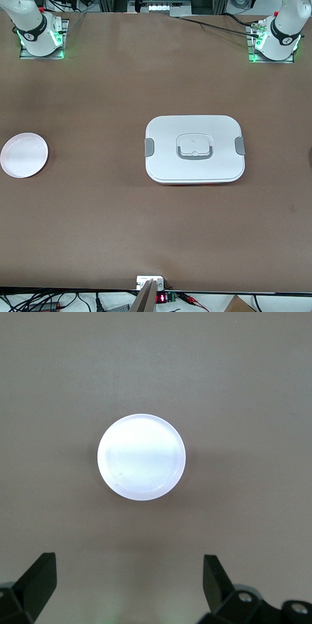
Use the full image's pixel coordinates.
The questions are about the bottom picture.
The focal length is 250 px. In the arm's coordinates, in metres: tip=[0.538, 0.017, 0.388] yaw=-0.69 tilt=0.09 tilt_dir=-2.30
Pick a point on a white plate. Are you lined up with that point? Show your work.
White plate: pixel (141, 457)
Where the gripper would land: (142, 460)
Gap right in the picture ≈ 0.000 m
Gap up in the picture ≈ 0.006 m
Picture right, in the arm's axes = (cos(yaw), sin(yaw)) = (cos(-0.69), sin(-0.69)) = (0.771, -0.637)
Picture up, in the arm's axes = (-sin(yaw), cos(yaw)) = (0.637, 0.771)
Move = gap right × picture right + gap up × picture up = 0.000 × (0.771, -0.637) + 0.006 × (0.637, 0.771) = (0.004, 0.005) m
New position = tip + move = (0.538, 0.017) + (0.004, 0.005) = (0.542, 0.022) m
Length of the move = √(0.004² + 0.005²) = 0.006 m
Lined up (within 0.02 m)? 0.006 < 0.02, so yes
